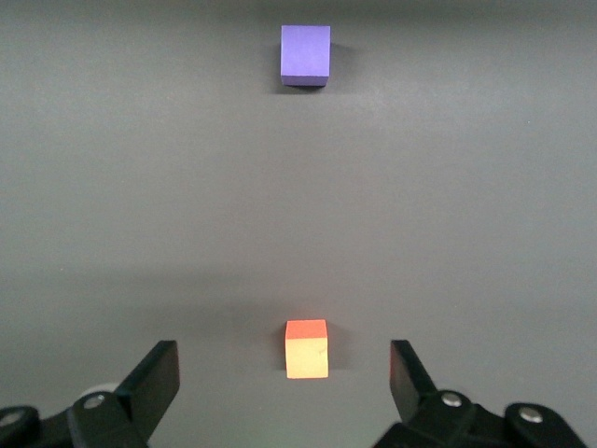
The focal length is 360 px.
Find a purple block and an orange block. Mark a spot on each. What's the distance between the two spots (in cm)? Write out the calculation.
Purple block: at (306, 54), depth ≈ 45.0 cm
Orange block: at (306, 348), depth ≈ 51.9 cm
Gap in the image plane ≈ 39.1 cm
Depth gap = 51.9 − 45.0 = 6.9 cm
Total distance = √(gap in the image plane² + depth gap²) = √(39.1² + 6.9²) = 39.7 cm
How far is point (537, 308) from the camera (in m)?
0.567
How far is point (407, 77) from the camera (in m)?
0.509
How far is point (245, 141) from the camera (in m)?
0.526
